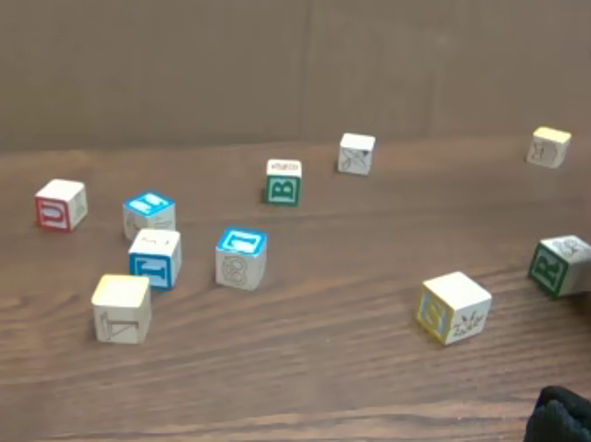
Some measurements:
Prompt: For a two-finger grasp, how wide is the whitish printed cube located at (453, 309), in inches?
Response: ~1.8in.

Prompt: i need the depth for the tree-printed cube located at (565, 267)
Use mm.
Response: ~385mm.

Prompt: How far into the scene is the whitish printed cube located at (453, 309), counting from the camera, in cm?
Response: ~33.8cm.

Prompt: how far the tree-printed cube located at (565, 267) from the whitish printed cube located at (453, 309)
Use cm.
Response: ~10.8cm.

